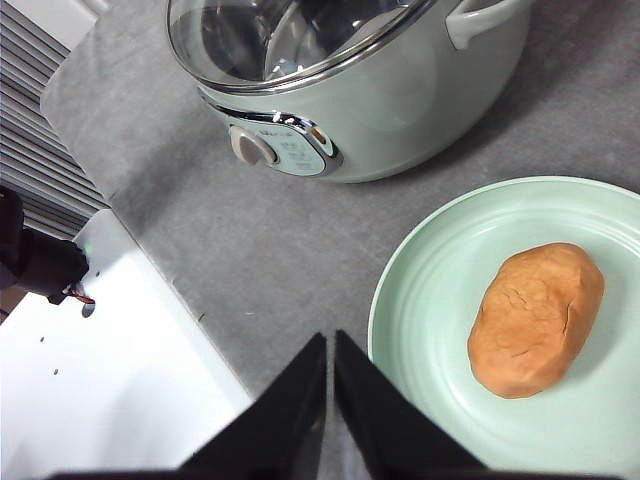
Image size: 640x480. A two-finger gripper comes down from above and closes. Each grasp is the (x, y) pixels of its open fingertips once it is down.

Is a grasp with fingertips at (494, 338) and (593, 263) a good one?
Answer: No

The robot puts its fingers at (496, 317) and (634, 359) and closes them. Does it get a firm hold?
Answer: No

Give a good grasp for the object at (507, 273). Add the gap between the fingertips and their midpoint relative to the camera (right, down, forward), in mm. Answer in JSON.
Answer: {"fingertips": [[472, 295], [607, 353]], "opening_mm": 74, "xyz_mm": [116, 47, 256]}

